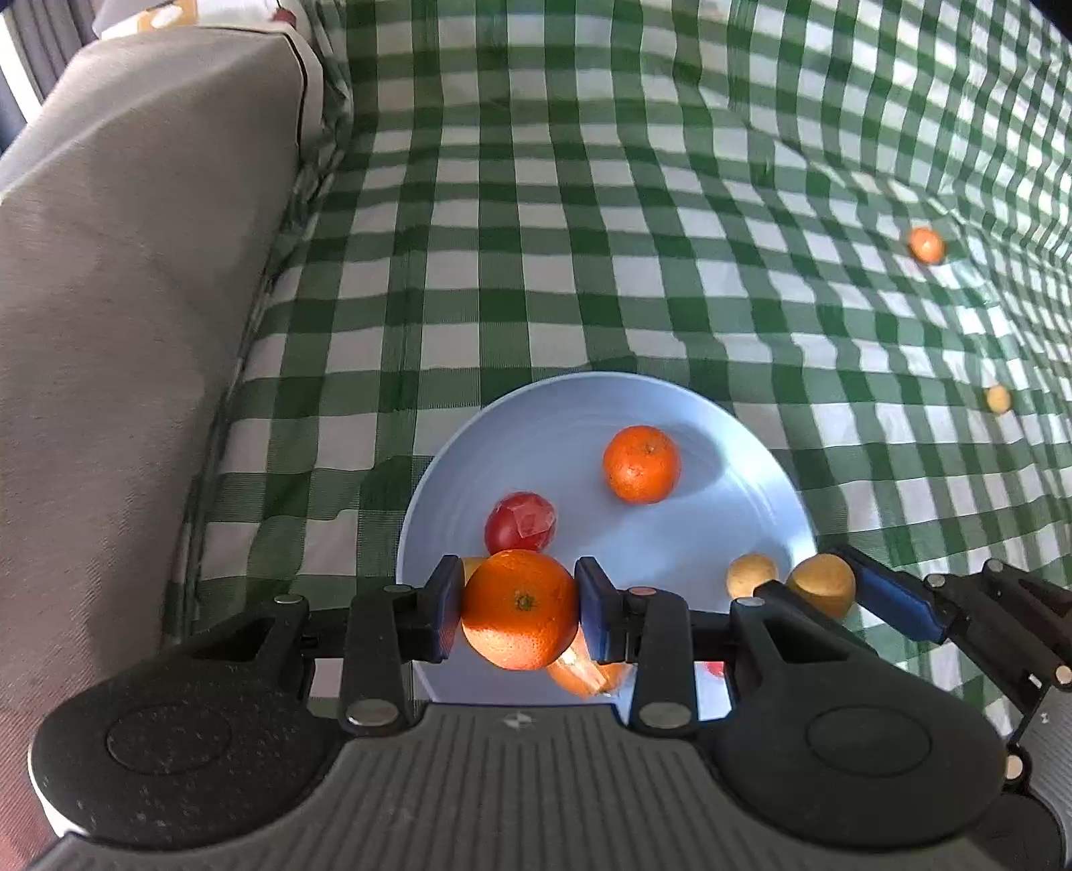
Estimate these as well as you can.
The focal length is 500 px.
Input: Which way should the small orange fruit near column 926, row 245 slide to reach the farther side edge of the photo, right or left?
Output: left
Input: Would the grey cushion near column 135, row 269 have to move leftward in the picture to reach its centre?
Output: no
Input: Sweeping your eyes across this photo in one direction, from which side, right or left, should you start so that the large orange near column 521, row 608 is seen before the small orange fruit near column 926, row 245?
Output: left
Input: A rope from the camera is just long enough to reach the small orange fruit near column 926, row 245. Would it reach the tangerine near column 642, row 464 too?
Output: yes
